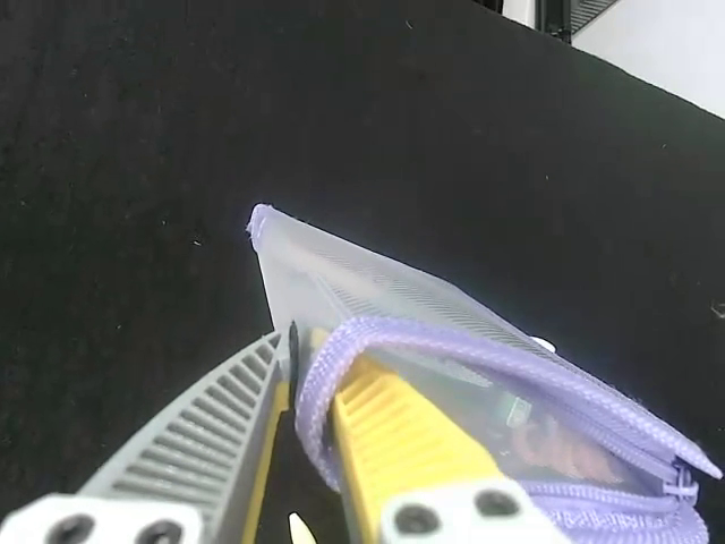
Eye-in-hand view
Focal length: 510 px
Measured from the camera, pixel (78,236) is 0.268 m away.
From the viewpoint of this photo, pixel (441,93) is 0.352 m away.
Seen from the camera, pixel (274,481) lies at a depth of 0.272 m.
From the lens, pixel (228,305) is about 0.283 m away.
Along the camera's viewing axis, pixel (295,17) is 0.330 m out.
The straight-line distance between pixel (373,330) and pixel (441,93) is 0.275 m.
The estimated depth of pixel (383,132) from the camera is 0.334 m.
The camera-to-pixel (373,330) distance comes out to 0.117 m.
